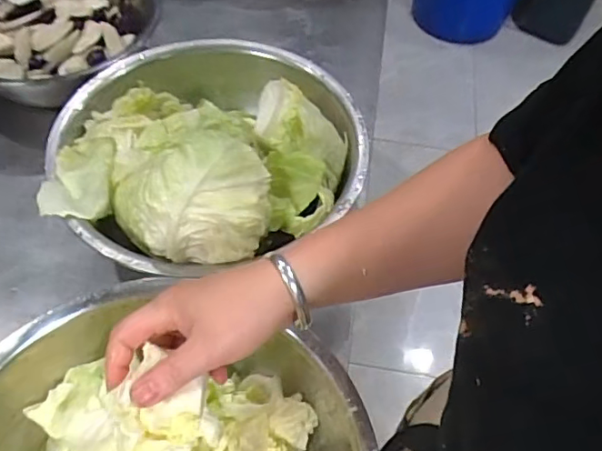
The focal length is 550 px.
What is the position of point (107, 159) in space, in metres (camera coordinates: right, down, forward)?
(-0.200, -0.068, 0.570)

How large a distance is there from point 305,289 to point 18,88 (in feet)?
1.775

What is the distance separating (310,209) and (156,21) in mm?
546

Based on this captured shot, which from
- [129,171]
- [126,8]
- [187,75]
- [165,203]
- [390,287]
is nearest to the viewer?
[390,287]

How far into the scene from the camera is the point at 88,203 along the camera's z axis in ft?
1.815

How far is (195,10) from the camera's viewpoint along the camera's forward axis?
1010 mm

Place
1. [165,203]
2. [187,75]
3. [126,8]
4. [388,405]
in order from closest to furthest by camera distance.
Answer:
[165,203] → [187,75] → [126,8] → [388,405]

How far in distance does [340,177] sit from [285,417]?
0.266 meters

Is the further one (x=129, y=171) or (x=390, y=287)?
(x=129, y=171)

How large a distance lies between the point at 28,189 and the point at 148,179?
0.890 ft

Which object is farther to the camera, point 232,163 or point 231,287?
point 232,163

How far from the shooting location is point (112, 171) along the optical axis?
56.8cm

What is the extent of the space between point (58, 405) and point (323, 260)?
29.9 cm

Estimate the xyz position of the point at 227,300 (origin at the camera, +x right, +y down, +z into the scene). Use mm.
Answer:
(-46, 47, 347)

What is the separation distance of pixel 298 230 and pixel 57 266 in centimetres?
28.8

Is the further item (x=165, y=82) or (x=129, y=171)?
(x=165, y=82)

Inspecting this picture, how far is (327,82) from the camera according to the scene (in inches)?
26.73

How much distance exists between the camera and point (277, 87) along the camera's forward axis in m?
0.602

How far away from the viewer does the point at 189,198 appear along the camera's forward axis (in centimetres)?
48.5

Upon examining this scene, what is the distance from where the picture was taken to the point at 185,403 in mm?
362

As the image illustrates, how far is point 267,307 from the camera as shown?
0.356m

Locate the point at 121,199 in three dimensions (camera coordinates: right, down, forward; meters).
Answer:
(-0.189, -0.027, 0.579)

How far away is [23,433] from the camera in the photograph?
505 millimetres
